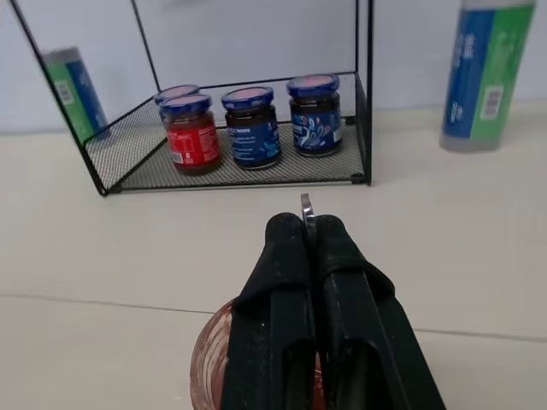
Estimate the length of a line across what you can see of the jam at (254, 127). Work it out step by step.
Actual span: about 5.2 cm
Edges: (228, 131), (277, 124)
Span in pixels = sqrt((277 - 228)^2 + (131 - 124)^2) = 49 px
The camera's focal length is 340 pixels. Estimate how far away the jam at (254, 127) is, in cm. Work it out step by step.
Depth = focal length * actual span / span in pixels = 340 * 5.2 / 49 = 36.1 cm
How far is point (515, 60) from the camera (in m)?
0.297
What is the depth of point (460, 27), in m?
0.305
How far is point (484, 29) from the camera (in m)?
0.287
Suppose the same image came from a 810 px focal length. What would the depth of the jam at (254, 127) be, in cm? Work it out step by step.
Depth = focal length * actual span / span in pixels = 810 * 5.2 / 49 = 86.0 cm
